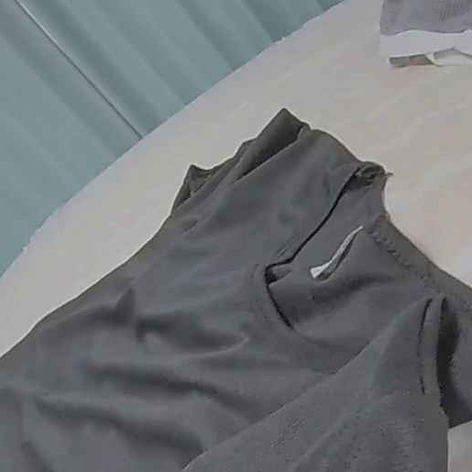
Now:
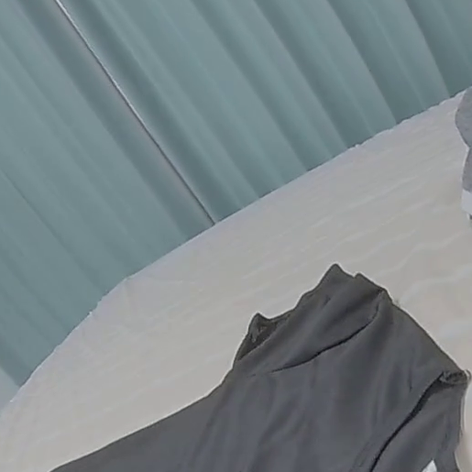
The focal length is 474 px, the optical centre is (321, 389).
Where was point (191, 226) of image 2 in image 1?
[119, 145]
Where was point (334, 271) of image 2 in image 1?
[250, 135]
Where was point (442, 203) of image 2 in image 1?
[362, 58]
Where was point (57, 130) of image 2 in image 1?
out of view
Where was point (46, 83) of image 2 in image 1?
out of view
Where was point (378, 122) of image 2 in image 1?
[306, 15]
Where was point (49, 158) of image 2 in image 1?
out of view
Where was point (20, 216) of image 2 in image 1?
out of view
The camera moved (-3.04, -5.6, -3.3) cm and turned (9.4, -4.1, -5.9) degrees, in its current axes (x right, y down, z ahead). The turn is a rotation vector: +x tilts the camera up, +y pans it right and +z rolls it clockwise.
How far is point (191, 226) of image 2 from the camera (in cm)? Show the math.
In image 1: (119, 145)
Lens distortion: too large to triangulate
Depth ≈ 182.8 cm
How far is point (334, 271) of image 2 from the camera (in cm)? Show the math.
In image 1: (250, 135)
Lens distortion: too large to triangulate
Depth ≈ 52.2 cm
